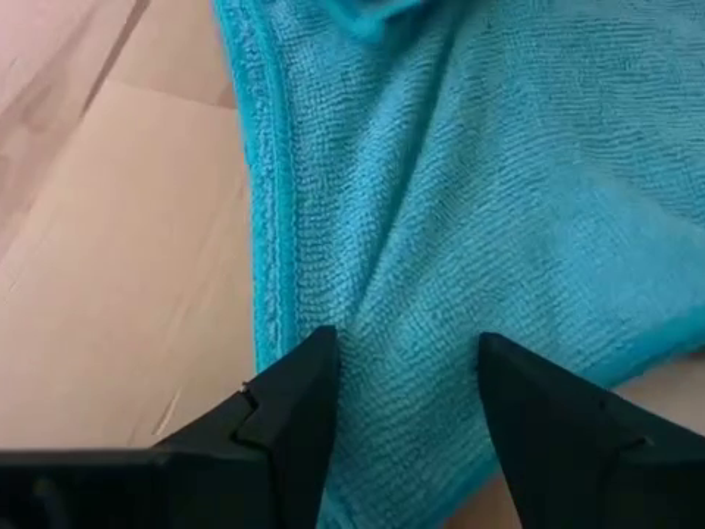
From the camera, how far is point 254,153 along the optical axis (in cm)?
12.1

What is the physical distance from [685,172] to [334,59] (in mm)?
99

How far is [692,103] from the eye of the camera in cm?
13.0

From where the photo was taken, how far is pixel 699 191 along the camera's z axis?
0.398ft

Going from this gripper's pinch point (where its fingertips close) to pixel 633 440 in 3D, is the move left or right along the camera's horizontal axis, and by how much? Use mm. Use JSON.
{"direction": "right", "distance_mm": 23}

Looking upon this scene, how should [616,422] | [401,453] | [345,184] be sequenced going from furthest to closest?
1. [345,184]
2. [401,453]
3. [616,422]

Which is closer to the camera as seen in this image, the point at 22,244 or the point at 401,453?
the point at 401,453

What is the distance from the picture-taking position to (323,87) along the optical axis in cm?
12.8

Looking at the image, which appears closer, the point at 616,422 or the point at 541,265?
the point at 616,422

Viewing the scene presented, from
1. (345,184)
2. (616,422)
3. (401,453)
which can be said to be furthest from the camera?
(345,184)

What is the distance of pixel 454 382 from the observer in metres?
0.104

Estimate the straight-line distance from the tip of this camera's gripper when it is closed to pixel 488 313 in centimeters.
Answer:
2.1

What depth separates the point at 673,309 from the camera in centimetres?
10.7

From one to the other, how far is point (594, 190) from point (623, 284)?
2.7 centimetres

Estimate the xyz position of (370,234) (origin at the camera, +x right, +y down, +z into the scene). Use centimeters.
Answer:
(0.4, -0.7, 11.4)

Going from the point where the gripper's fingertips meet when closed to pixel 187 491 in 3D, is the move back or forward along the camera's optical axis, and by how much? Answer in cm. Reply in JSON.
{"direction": "back", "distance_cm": 7.2}

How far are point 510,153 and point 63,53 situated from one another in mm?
133

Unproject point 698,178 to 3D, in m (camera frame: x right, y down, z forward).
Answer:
(0.091, -0.023, 0.122)

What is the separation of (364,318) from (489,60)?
83mm

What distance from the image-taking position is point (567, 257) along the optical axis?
0.376 feet

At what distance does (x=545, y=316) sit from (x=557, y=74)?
7.2cm

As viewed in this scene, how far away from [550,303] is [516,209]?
0.083 feet

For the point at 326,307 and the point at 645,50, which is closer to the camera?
the point at 326,307

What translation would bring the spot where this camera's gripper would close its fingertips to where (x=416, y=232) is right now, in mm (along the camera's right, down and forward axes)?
(2, -28, 6)

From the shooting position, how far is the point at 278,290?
4.32 inches

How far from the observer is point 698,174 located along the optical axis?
0.123 m

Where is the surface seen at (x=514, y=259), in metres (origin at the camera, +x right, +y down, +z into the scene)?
(0.040, -0.001, 0.115)
